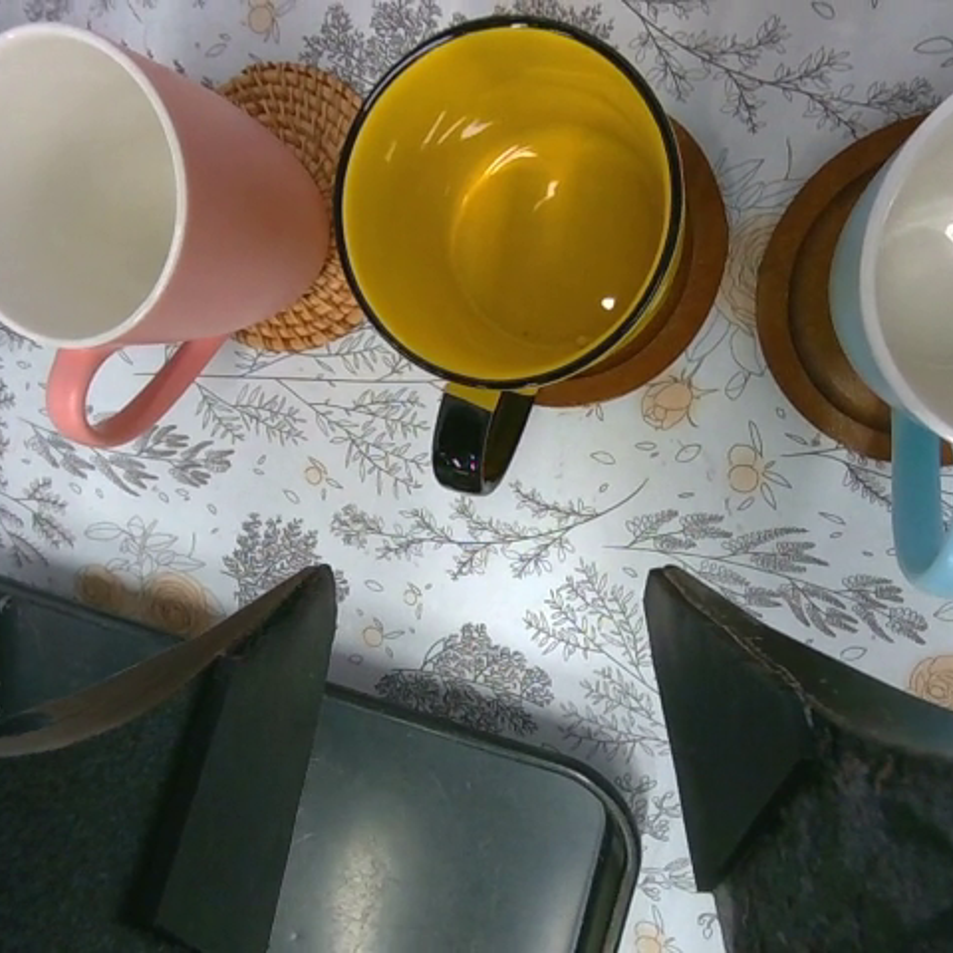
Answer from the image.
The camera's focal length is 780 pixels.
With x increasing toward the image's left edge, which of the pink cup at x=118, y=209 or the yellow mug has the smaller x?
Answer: the yellow mug
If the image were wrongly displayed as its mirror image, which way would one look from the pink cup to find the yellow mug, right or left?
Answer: left
